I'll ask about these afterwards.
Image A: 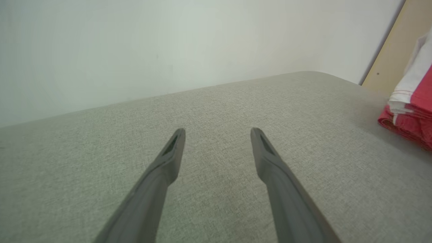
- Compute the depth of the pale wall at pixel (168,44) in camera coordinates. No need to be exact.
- around 39 centimeters
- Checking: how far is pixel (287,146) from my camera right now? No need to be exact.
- around 20 centimeters
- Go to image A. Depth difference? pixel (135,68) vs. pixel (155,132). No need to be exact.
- around 18 centimeters
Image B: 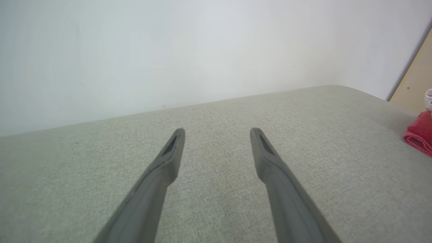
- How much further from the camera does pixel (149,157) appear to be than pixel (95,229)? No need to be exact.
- around 7 centimeters
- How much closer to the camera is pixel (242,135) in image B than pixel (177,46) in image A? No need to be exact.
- 15 centimeters
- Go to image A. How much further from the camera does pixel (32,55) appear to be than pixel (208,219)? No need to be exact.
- around 16 centimeters
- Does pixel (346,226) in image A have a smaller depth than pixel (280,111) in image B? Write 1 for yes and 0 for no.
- 1
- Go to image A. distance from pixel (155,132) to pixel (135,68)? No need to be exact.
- around 25 centimeters
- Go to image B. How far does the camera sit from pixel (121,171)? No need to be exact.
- around 17 centimeters
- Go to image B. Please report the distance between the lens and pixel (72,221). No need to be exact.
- around 13 centimeters
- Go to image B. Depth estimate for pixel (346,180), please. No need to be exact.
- around 18 centimeters
